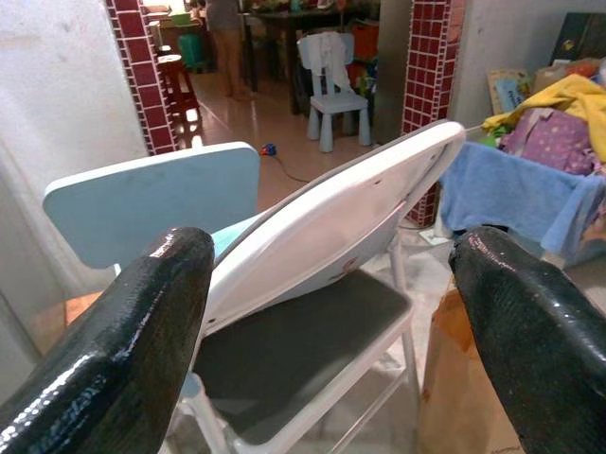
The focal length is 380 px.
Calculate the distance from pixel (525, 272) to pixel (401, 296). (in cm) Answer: It comes to 63.9 cm.
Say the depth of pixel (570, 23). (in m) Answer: 1.190 m.
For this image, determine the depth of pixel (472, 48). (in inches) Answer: Approximately 48.6 in.
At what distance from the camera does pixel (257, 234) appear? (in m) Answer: Somewhere near 0.286 m.
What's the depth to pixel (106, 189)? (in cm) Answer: Approximately 63.4 cm.
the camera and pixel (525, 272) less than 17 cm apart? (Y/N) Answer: Y
